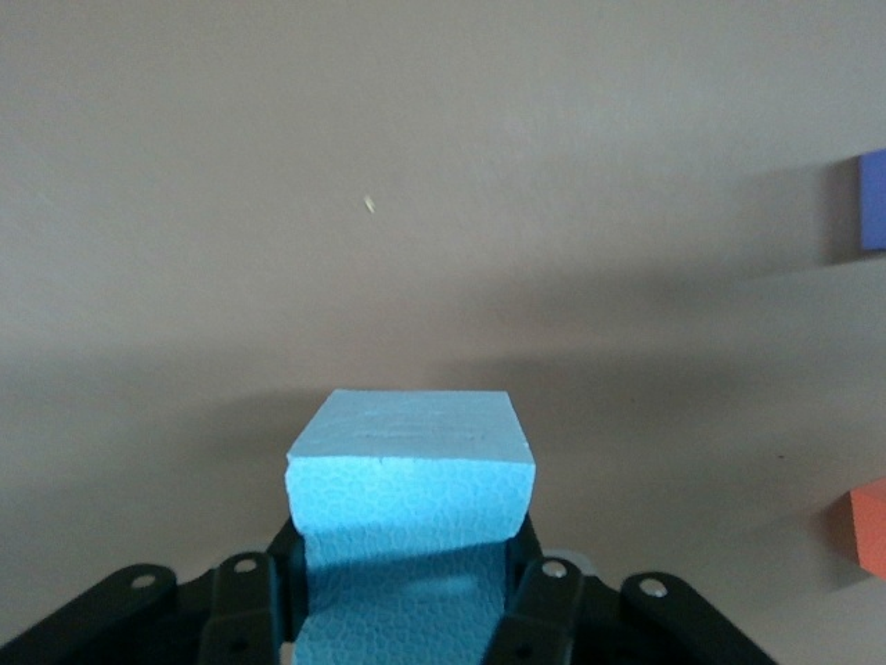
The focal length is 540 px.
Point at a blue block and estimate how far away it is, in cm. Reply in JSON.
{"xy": [410, 484], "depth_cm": 12.7}
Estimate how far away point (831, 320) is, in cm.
33.9
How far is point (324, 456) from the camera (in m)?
0.12
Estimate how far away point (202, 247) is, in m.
0.26
